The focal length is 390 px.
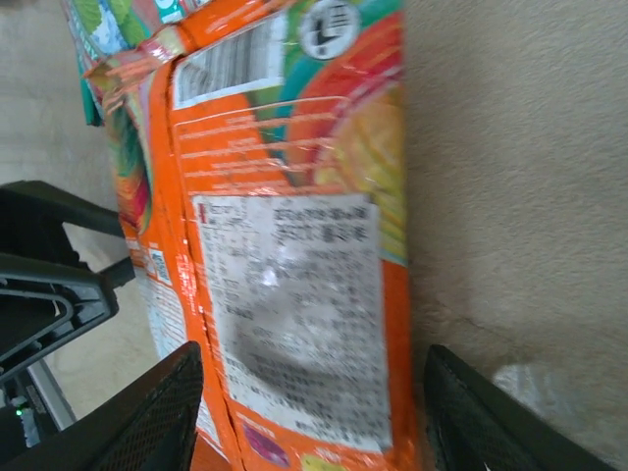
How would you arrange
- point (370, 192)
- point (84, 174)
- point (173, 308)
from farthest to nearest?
point (84, 174), point (173, 308), point (370, 192)

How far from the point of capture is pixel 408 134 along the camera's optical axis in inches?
3.70

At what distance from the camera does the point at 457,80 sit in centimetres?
8.5

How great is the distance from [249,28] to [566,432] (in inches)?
4.22

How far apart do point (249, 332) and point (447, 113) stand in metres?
0.069

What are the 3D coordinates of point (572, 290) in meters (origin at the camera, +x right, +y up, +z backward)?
(0.051, -0.011, -0.075)

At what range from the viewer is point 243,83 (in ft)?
0.267

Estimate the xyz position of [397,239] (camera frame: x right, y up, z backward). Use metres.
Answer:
(0.016, -0.001, -0.072)

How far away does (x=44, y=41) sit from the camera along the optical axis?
25.4cm

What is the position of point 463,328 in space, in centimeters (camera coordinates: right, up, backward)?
(3.6, -2.2, -9.1)

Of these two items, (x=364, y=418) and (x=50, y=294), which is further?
(x=50, y=294)

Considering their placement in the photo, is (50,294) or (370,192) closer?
(370,192)

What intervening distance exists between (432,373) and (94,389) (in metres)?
0.273

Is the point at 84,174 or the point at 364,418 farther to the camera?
the point at 84,174

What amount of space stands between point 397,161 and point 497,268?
3.6 centimetres

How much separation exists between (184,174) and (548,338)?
0.092 metres

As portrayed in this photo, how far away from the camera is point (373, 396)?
81mm

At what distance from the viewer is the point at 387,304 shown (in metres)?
0.076

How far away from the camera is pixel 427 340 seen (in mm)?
98

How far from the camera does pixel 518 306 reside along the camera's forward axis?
8.2cm

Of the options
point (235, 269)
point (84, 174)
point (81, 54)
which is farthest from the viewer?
point (84, 174)

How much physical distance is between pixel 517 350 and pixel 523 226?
27mm

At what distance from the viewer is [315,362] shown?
8.5 cm
